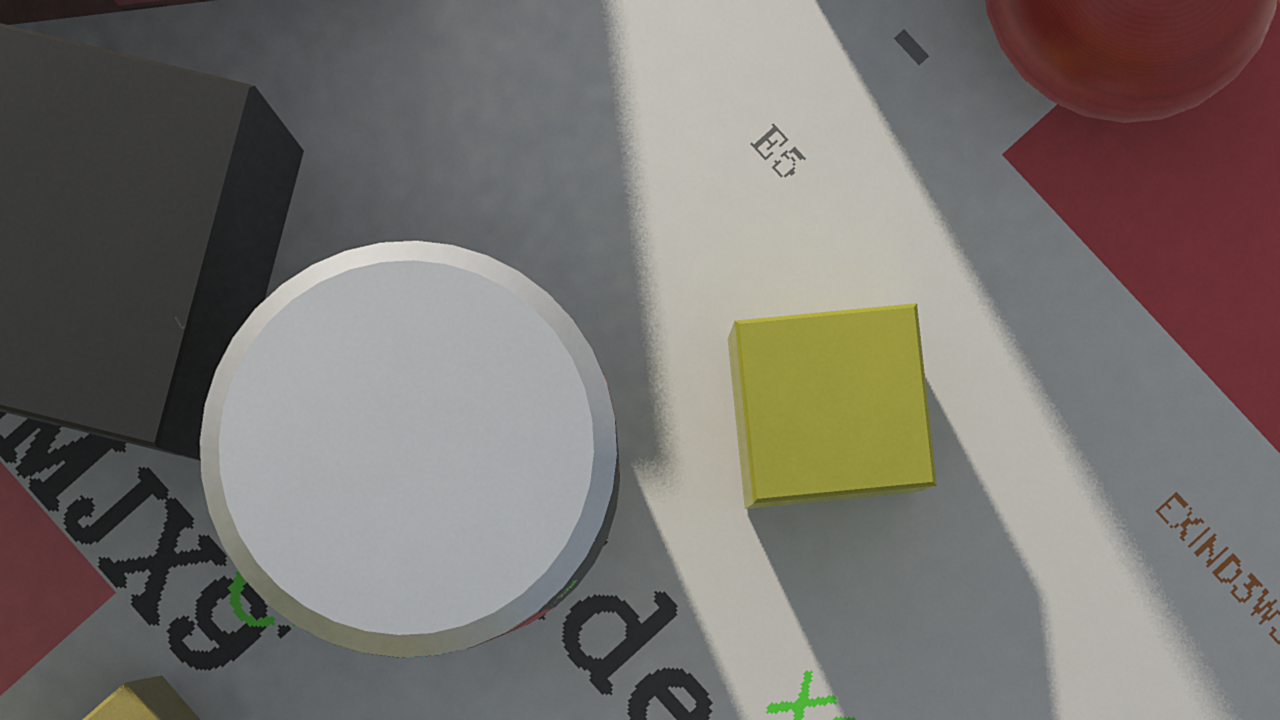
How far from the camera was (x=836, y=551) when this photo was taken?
1.709 feet

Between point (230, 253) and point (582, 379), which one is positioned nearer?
point (582, 379)

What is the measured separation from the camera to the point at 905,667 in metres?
0.518

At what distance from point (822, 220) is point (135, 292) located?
158 mm

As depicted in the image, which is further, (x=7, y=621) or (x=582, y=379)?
(x=7, y=621)

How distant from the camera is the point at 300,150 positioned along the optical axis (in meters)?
0.524

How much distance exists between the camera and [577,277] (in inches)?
20.73

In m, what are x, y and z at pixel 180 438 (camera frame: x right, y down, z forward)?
(-0.092, 0.016, 0.471)

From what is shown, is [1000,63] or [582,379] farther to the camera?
[1000,63]

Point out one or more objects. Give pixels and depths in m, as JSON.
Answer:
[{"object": "can", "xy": [410, 450], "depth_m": 0.413}]

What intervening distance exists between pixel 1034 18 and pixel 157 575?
0.225 m

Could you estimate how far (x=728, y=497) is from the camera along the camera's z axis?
52.2 cm

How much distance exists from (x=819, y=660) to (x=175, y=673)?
5.60 inches

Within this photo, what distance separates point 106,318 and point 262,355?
0.179 feet

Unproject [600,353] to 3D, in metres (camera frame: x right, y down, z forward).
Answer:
(-0.009, -0.001, 0.525)

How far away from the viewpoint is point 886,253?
527mm

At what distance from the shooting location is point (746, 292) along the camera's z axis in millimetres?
526

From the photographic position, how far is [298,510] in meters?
0.411
